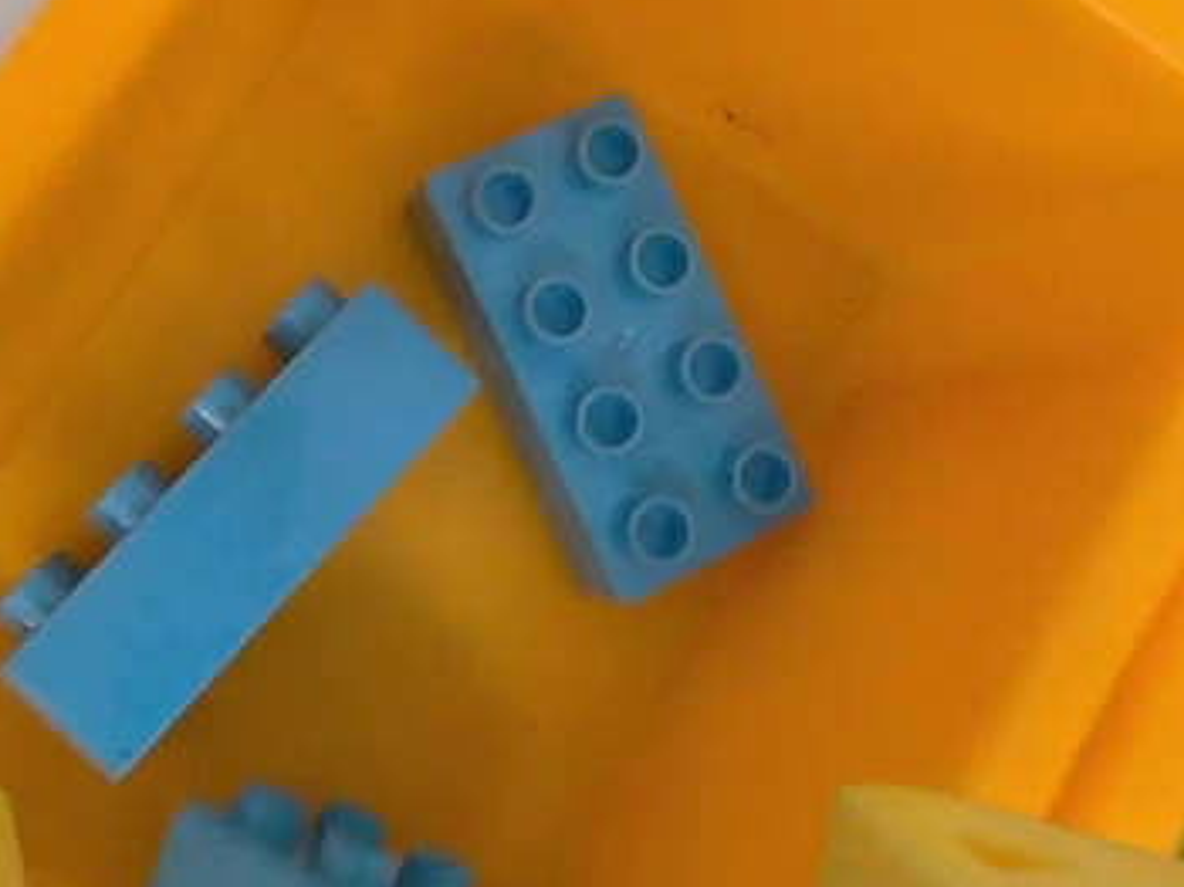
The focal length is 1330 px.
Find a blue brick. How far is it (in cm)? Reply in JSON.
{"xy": [613, 353], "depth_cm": 17.8}
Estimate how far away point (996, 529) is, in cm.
14.5
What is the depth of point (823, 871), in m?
0.094
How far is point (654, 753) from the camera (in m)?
0.189
